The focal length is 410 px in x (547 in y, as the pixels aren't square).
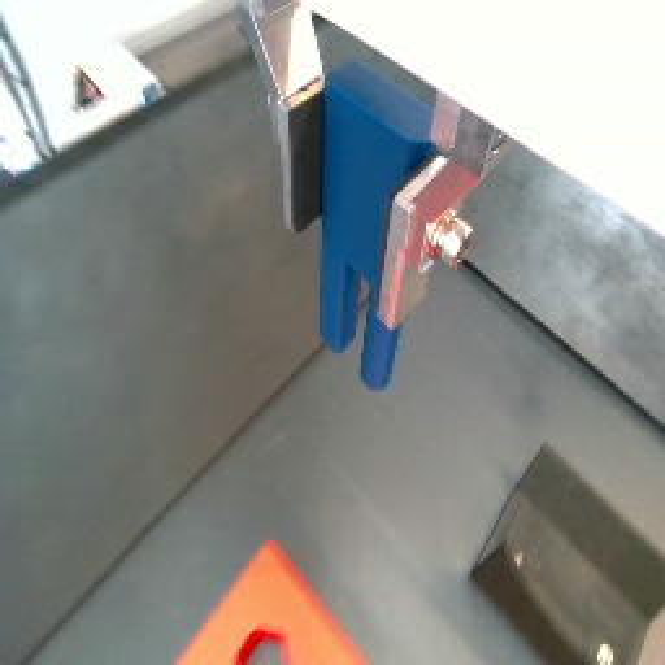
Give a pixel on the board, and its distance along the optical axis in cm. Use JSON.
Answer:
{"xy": [261, 619], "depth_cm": 27.2}

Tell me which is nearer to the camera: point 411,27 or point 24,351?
point 411,27

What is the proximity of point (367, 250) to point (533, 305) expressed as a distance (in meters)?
0.372

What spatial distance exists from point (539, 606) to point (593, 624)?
81mm

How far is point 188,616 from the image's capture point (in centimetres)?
31.5

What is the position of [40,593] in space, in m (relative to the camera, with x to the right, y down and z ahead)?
(-0.209, 0.143, 0.296)

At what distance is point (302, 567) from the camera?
13.17 inches

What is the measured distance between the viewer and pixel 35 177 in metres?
0.284

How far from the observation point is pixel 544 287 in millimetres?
446

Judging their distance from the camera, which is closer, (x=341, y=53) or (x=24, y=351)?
(x=24, y=351)

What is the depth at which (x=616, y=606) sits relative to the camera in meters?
0.324

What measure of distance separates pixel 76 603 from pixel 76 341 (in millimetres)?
153

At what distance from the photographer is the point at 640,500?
1.221ft

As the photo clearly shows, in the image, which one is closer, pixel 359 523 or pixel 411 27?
pixel 411 27

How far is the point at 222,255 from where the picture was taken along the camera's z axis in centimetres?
36.0

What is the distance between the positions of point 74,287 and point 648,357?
521 millimetres

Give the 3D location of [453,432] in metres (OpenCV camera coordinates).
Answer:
(0.125, 0.071, 0.395)

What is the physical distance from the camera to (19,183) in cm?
28.0
